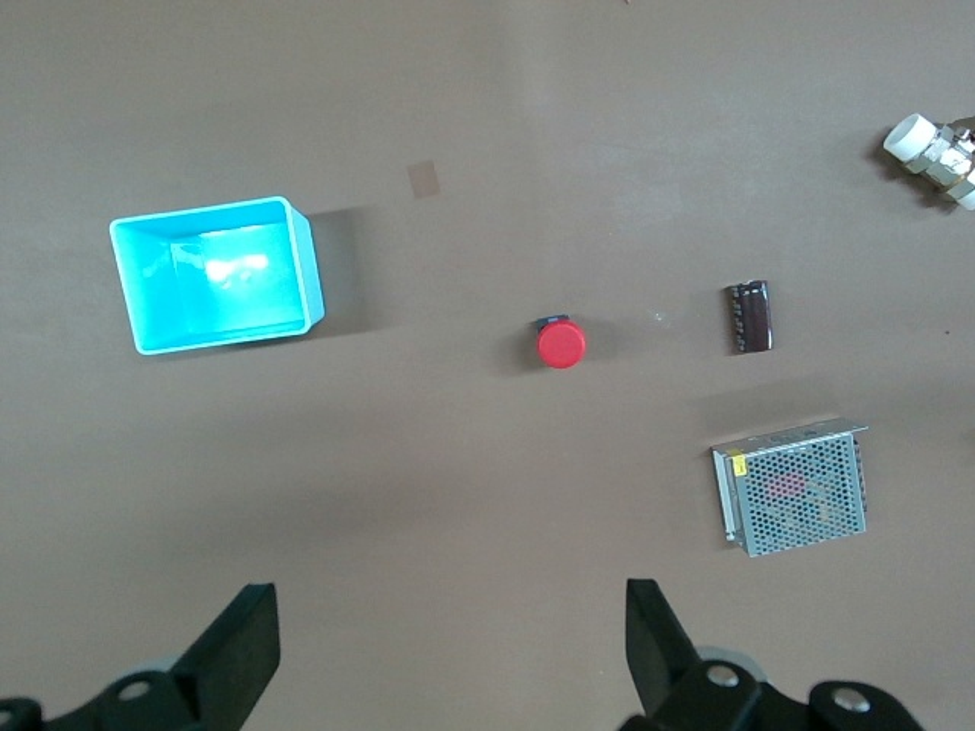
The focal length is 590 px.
Gripper frame: the red button's up/down offset from the tool axis?
A) up: 5.7 cm B) down: 5.7 cm

A) up: 5.7 cm

How far must you still advance to be level with the red button?
A) 131.8 cm B) 271.3 cm C) 31.1 cm D) 64.0 cm

C) 31.1 cm

